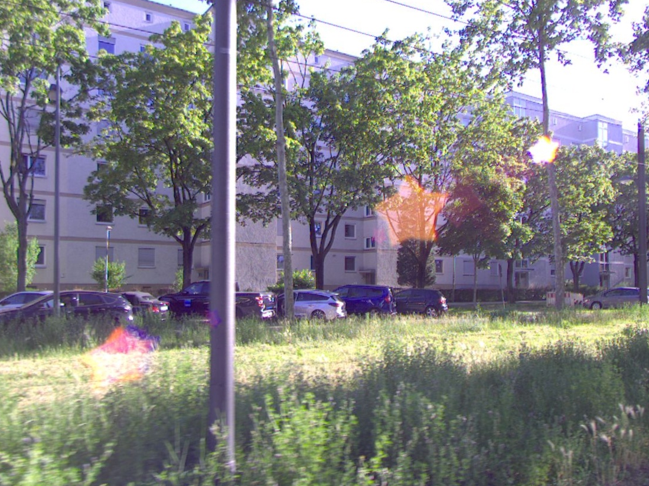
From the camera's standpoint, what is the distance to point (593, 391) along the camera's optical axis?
5045 millimetres

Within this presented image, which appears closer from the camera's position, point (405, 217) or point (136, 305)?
point (136, 305)

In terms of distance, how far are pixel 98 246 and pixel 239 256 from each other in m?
9.78

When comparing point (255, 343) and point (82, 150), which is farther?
point (82, 150)

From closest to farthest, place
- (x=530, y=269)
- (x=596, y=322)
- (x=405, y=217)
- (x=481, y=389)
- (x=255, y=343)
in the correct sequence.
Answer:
(x=481, y=389)
(x=255, y=343)
(x=596, y=322)
(x=405, y=217)
(x=530, y=269)

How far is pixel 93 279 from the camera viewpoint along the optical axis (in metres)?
37.8

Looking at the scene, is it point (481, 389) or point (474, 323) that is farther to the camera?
point (474, 323)

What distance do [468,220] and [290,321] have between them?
18.5 m

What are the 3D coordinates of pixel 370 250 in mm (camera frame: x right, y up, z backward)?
(3915, -684, -49963)

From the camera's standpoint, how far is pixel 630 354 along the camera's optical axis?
8338 mm

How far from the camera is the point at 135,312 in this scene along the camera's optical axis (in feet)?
44.3

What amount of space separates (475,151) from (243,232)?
669 inches

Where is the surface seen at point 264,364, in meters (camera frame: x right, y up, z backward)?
(-0.62, -1.22, -5.98)

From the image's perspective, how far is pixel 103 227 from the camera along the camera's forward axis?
126ft

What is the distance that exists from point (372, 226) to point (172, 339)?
3845cm

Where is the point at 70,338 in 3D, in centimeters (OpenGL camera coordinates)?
(-519, -188, -1156)

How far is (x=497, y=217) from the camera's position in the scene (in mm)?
32943

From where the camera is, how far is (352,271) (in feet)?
165

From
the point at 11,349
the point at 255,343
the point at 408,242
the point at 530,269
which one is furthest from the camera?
the point at 530,269

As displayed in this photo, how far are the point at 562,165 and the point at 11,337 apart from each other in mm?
38228

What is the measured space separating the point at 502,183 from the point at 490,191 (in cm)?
77

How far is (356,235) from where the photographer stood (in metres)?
50.9

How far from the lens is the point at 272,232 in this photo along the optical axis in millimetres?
43930
